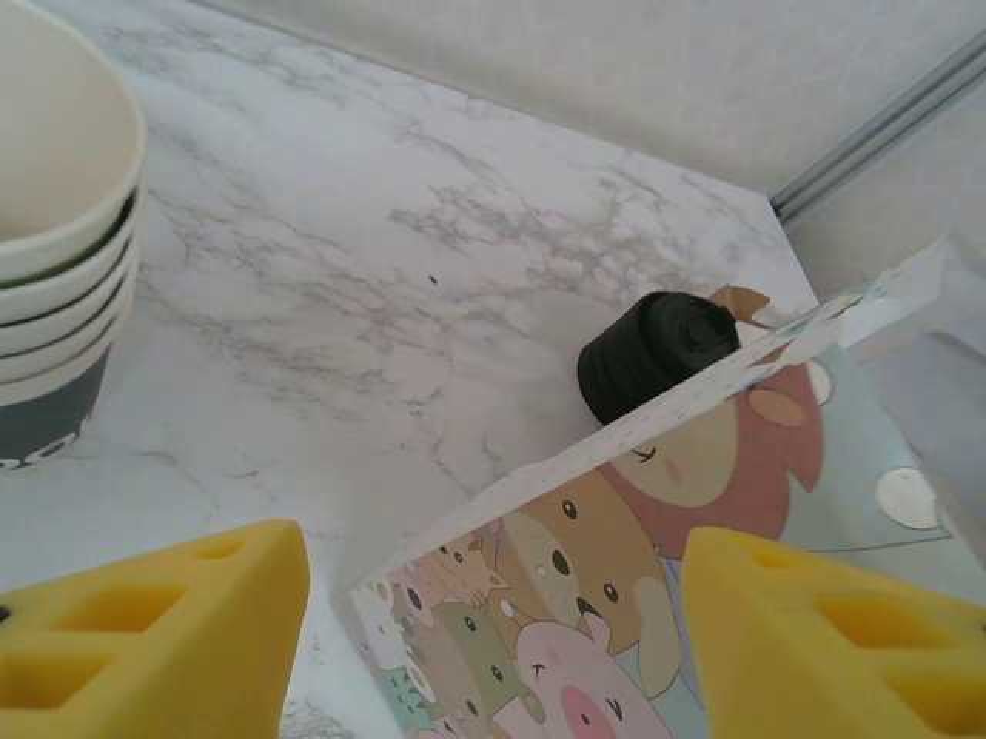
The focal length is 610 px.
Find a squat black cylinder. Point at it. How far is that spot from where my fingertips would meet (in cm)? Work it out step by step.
Where the fingertips would meet: at (496, 554), depth ≈ 9.5 cm
Squat black cylinder: at (672, 334), depth ≈ 40.0 cm
Forward = object depth - fingertip depth = 40.0 - 9.5 = 30.5 cm
Right of the fingertips ≈ 11.9 cm
Down from the fingertips ≈ -5.1 cm
Distance = √(forward² + right² + down²) = √(30.5² + 11.9² + (-5.1)²) = 33.1 cm
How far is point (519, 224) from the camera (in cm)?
50.6
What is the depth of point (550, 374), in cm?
44.3
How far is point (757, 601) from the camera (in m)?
0.07
